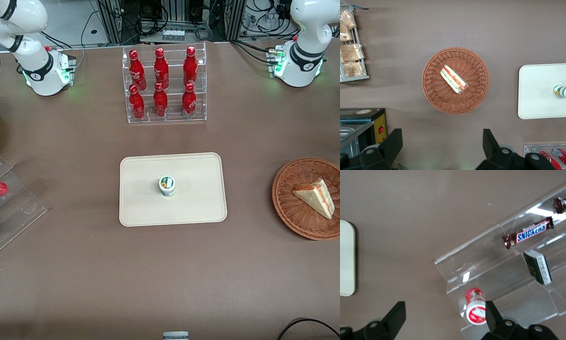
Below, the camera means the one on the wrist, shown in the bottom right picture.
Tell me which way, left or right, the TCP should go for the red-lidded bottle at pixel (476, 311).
Right
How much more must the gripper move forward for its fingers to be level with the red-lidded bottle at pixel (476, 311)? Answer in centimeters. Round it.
Roughly 14 centimeters
